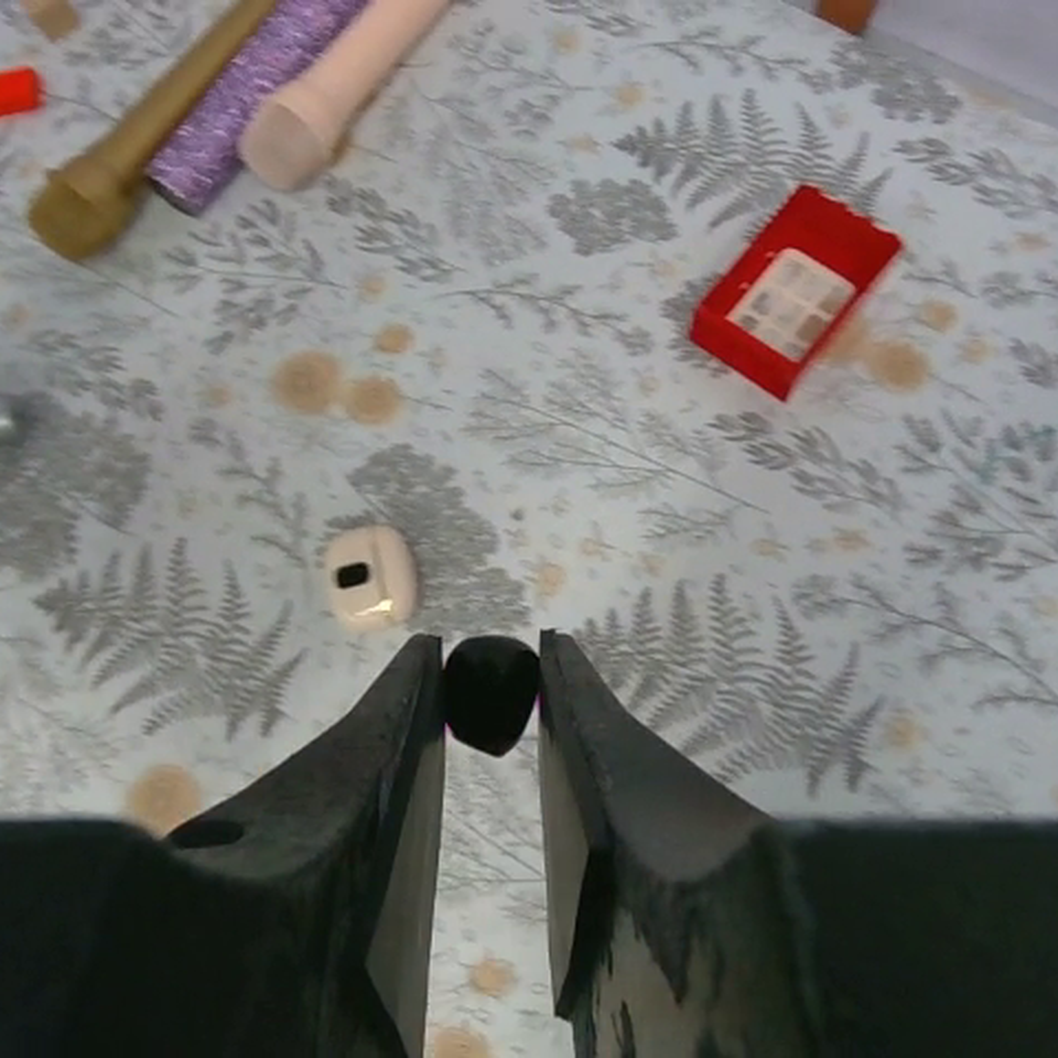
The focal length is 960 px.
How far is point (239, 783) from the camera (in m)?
0.48
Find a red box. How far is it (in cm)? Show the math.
Position in the image: (814, 225)
Opposite edges: (731, 365), (852, 211)
Size in pixels = √((852 − 731)² + (365 − 211)²) = 196 px
Physical size ≈ 10.4 cm
Depth = focal length × physical size ÷ size in pixels = 960 × 10.4 ÷ 196 = 50.9 cm
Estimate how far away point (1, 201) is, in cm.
60.0
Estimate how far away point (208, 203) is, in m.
0.58
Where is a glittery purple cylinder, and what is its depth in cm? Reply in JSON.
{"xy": [197, 155], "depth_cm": 55.7}
